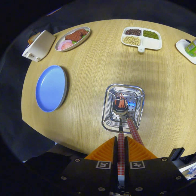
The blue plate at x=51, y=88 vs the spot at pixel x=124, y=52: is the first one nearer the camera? no
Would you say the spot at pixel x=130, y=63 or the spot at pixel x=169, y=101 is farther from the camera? spot at pixel x=130, y=63
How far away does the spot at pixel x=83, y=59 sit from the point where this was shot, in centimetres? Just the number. 32.1
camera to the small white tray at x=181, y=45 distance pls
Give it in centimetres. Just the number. 17.4
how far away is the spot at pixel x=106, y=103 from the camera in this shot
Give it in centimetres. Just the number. 27.2
